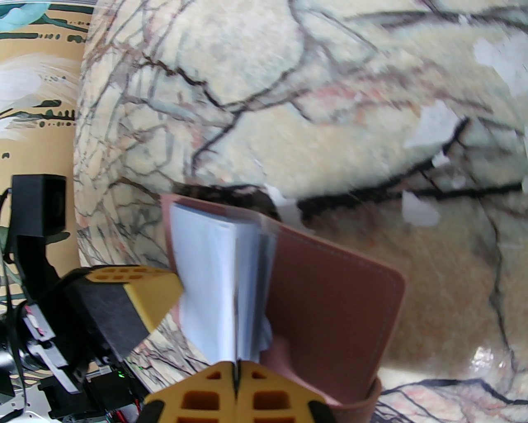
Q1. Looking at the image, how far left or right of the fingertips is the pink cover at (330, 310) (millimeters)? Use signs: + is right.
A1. 34

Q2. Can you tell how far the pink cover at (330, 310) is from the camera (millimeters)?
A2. 101

